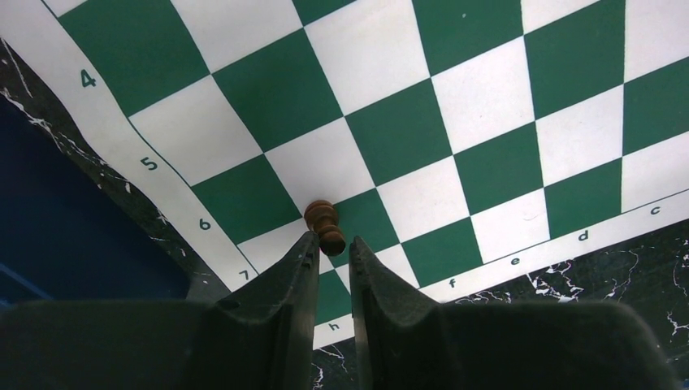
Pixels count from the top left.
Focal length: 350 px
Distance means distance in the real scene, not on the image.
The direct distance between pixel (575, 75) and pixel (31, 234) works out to 21.0 centimetres.
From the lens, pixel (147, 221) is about 16.3 centimetres away.
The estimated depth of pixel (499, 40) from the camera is 13.0 centimetres.
